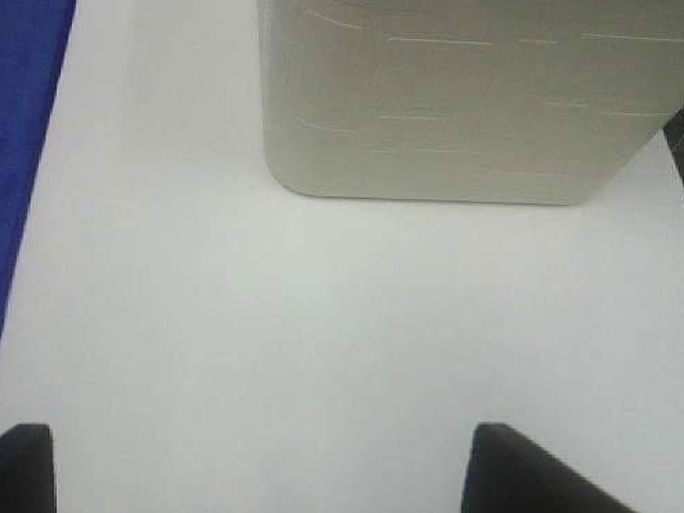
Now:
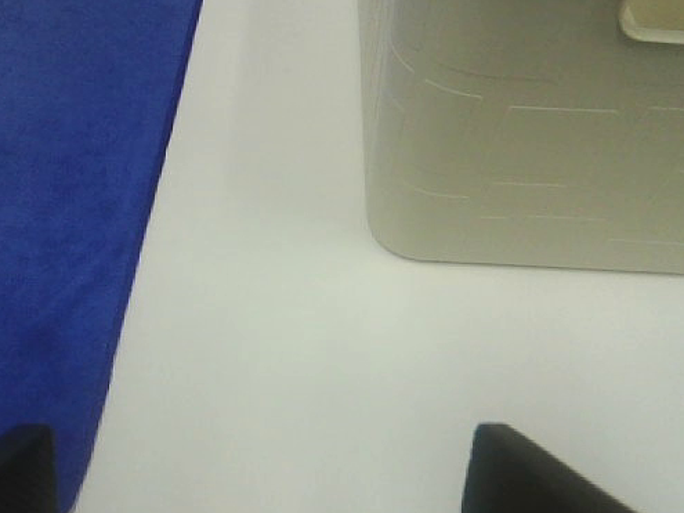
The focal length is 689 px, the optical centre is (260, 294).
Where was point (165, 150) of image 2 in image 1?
[55, 85]
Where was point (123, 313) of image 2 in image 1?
[16, 253]
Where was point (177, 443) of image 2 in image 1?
[75, 380]
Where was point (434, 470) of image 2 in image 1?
[327, 394]
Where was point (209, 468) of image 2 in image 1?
[108, 403]
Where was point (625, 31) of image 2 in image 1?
out of view
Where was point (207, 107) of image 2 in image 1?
[100, 40]
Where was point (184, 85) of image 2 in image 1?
[74, 17]
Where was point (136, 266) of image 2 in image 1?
[27, 205]
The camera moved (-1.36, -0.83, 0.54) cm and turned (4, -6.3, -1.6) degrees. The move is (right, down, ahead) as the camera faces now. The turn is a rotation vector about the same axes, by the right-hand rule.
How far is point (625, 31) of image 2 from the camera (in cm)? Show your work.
Match in image 1: out of view, so can't triangulate
Depth ≈ 25.3 cm
